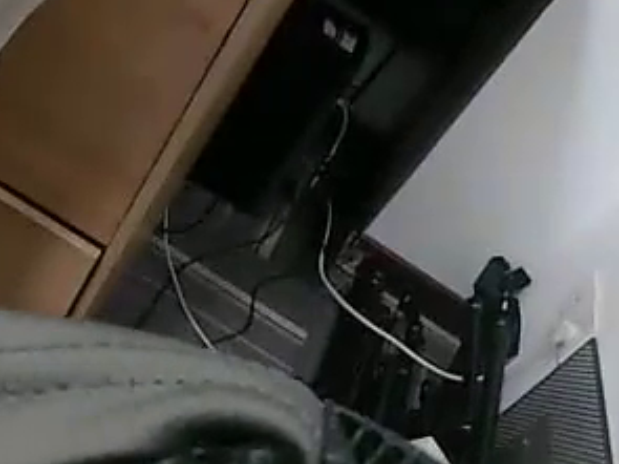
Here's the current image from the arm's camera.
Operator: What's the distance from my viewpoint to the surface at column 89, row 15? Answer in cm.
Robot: 82.6 cm
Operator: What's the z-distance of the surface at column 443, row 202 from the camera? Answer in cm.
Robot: 136.7 cm
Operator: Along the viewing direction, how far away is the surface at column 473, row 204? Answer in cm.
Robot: 134.7 cm
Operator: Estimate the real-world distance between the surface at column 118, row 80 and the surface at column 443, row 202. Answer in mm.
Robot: 629 mm
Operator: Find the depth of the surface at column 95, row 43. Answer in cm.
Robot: 84.0 cm
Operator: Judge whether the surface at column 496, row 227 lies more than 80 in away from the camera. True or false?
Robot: false
